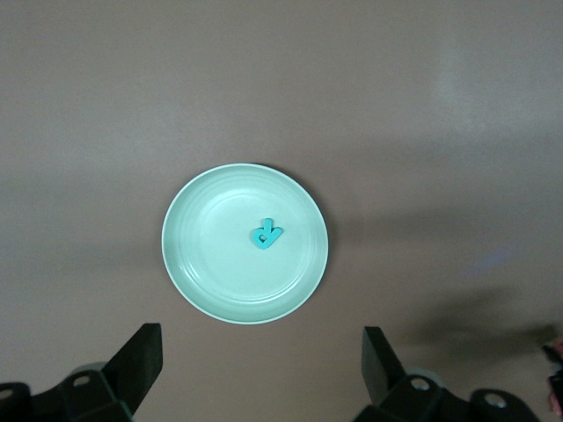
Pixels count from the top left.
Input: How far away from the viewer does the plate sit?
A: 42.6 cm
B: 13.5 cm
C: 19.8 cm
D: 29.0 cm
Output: A
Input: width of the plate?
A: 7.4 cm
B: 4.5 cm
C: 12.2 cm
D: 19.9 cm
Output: D
